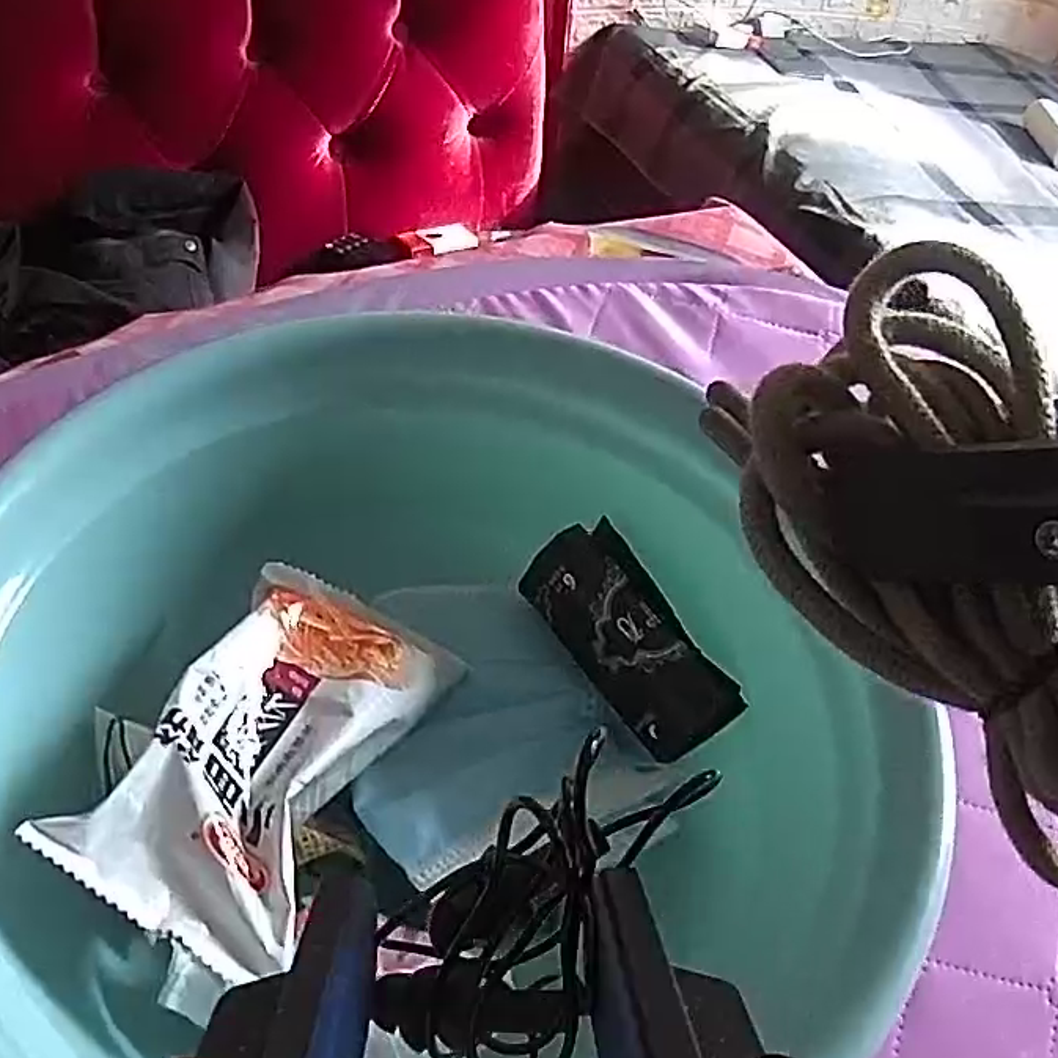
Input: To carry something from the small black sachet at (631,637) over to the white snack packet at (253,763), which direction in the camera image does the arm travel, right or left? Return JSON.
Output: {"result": "left"}
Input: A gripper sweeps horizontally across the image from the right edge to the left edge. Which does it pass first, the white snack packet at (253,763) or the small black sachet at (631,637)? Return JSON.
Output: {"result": "the small black sachet"}
